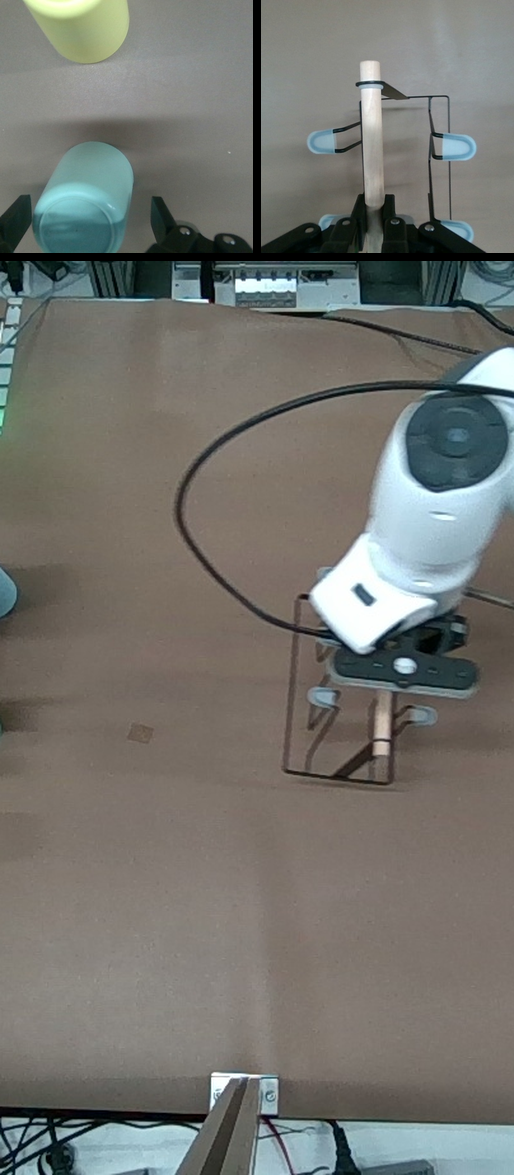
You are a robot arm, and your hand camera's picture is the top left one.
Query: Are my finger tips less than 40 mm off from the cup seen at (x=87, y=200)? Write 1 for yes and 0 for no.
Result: 0
